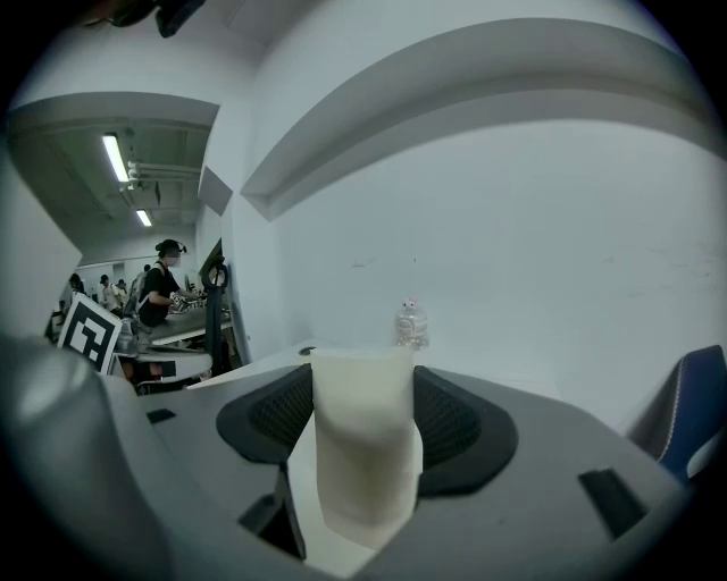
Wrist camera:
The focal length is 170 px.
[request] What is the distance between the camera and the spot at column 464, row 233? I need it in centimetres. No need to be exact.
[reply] Approximately 31 cm.
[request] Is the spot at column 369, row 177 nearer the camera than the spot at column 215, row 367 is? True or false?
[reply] True.
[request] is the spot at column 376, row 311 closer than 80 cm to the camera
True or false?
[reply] True.
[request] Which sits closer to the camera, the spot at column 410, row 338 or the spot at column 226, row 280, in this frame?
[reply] The spot at column 410, row 338 is nearer the lens.
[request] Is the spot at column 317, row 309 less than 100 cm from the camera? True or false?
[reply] True.
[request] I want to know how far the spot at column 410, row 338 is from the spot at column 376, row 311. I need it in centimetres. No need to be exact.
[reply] About 16 cm.
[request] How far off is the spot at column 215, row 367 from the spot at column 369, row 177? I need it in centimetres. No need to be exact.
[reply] I get 91 cm.
